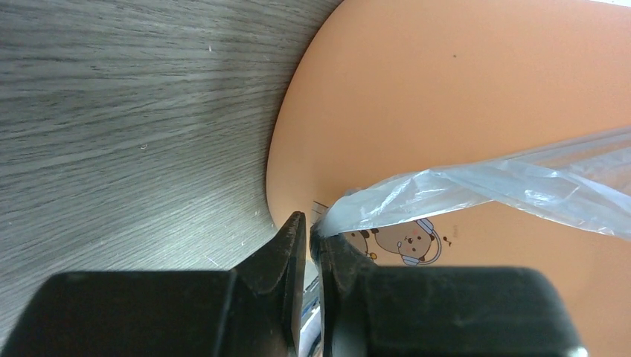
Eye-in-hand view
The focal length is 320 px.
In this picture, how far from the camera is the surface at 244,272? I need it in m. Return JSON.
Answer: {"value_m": 0.080}
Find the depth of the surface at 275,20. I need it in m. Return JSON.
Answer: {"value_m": 0.140}
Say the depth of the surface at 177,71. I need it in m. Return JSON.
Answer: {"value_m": 0.108}
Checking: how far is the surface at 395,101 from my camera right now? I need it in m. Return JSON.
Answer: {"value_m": 0.135}
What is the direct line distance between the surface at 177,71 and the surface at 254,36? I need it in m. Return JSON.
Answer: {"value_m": 0.040}
